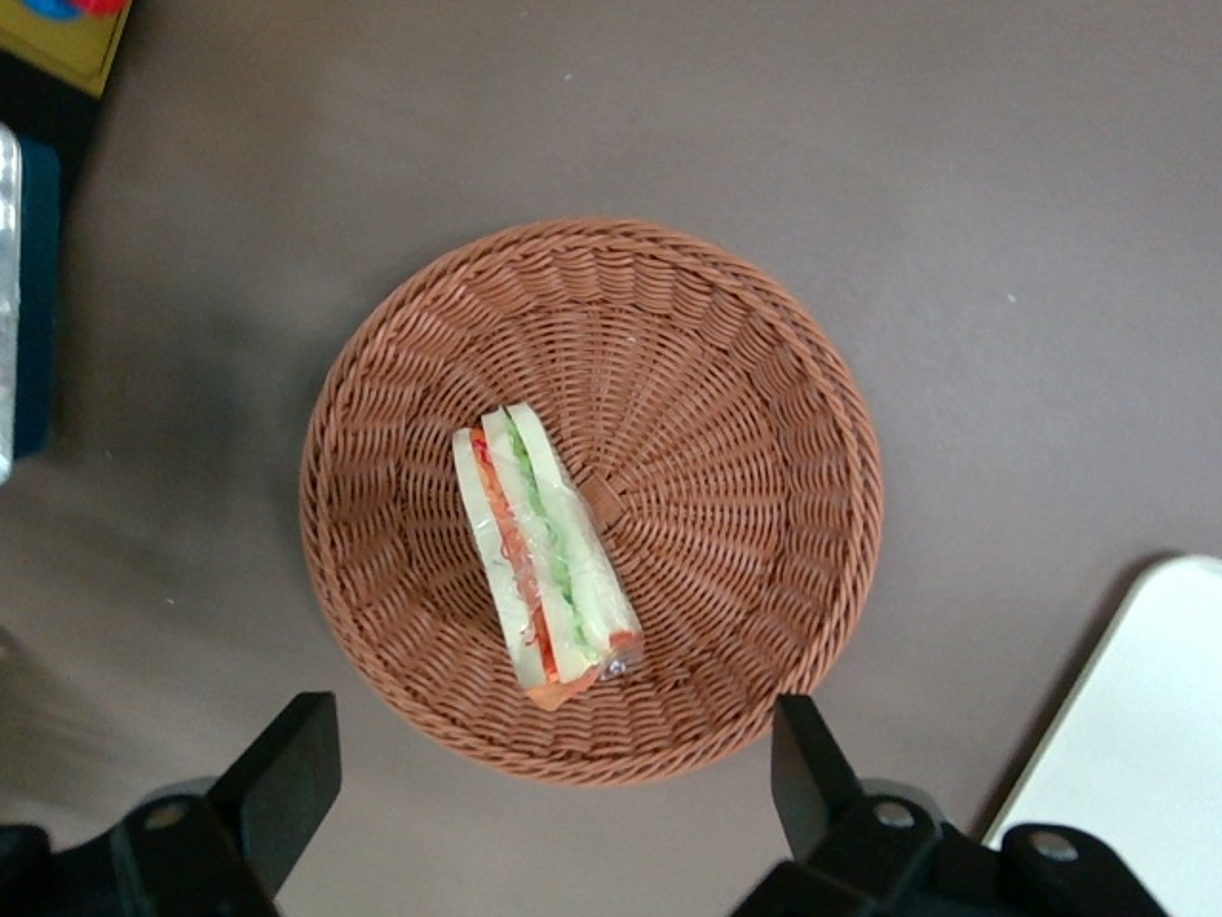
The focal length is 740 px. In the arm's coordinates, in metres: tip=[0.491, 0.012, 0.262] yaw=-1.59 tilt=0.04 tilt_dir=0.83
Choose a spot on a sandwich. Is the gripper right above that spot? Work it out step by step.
Sandwich: at (547, 554)
Spot straight below the gripper: (604, 501)
Error right in the picture ≈ -0.023 m
Error up in the picture ≈ -0.010 m
Picture right, in the arm's axes = (cos(yaw), sin(yaw)) = (cos(-1.59), sin(-1.59)) = (-0.019, -1.000)
Picture up, in the arm's axes = (-sin(yaw), cos(yaw)) = (1.000, -0.019)
Move = error right × picture right + error up × picture up = -0.023 × (-0.019, -1.000) + (-0.010) × (1.000, -0.019) = (-0.010, 0.023) m
Goal = tip + move = (0.491, 0.012) + (-0.010, 0.023) = (0.481, 0.035) m
Distance to move = √((-0.010)² + 0.023²) = 0.025 m
Lined up (within 0.02 m)? 0.025 ≥ 0.02, so no
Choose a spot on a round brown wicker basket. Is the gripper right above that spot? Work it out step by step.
Round brown wicker basket: at (764, 381)
Spot straight below the gripper: (604, 501)
Error right in the picture ≈ 0.086 m
Error up in the picture ≈ 0.065 m
Picture right, in the arm's axes = (cos(yaw), sin(yaw)) = (cos(-1.59), sin(-1.59)) = (-0.019, -1.000)
Picture up, in the arm's axes = (-sin(yaw), cos(yaw)) = (1.000, -0.019)
Move = error right × picture right + error up × picture up = 0.086 × (-0.019, -1.000) + 0.065 × (1.000, -0.019) = (0.063, -0.087) m
Goal = tip + move = (0.491, 0.012) + (0.063, -0.087) = (0.554, -0.075) m
Distance to move = √(0.063² + (-0.087)²) = 0.107 m
Lined up (within 0.02 m)? 0.107 ≥ 0.02, so no
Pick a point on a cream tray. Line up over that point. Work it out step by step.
Cream tray: at (1146, 725)
Spot straight below the gripper: (604, 501)
Error right in the picture ≈ 0.319 m
Error up in the picture ≈ -0.141 m
Picture right, in the arm's axes = (cos(yaw), sin(yaw)) = (cos(-1.59), sin(-1.59)) = (-0.019, -1.000)
Picture up, in the arm's axes = (-sin(yaw), cos(yaw)) = (1.000, -0.019)
Move = error right × picture right + error up × picture up = 0.319 × (-0.019, -1.000) + (-0.141) × (1.000, -0.019) = (-0.147, -0.316) m
Goal = tip + move = (0.491, 0.012) + (-0.147, -0.316) = (0.344, -0.304) m
Distance to move = √((-0.147)² + (-0.316)²) = 0.349 m
Already lined up (within 0.02 m)? 0.349 ≥ 0.02, so no
